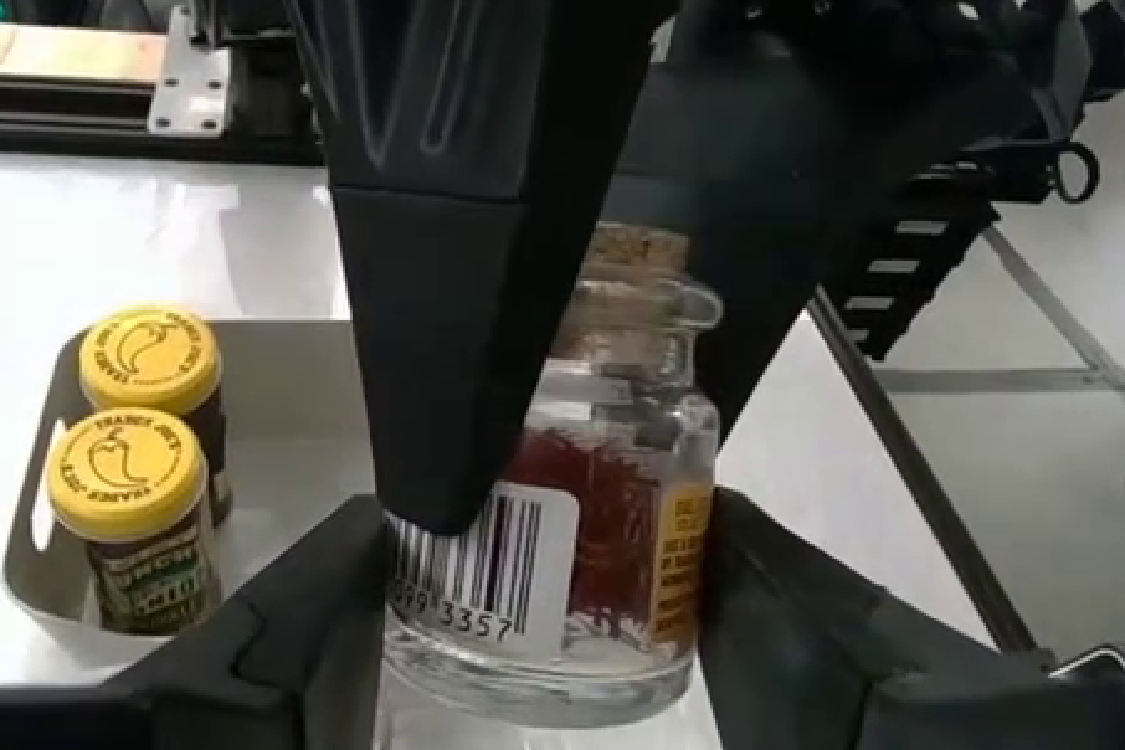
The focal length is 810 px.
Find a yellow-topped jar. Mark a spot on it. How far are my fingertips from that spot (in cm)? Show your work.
Where the fingertips would meet: at (535, 537), depth ≈ 11.0 cm
Yellow-topped jar: at (125, 465), depth ≈ 26.0 cm
Forward = object depth − fingertip depth = 26.0 − 11.0 = 15.0 cm
Right of the fingertips ≈ -11.9 cm
Down from the fingertips ≈ 0.3 cm
Straight-line distance = √(forward² + right² + down²) = √(15.0² + (-11.9)² + 0.3²) = 19.1 cm
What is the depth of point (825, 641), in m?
0.067
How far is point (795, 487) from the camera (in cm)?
44.7
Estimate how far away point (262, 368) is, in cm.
37.3
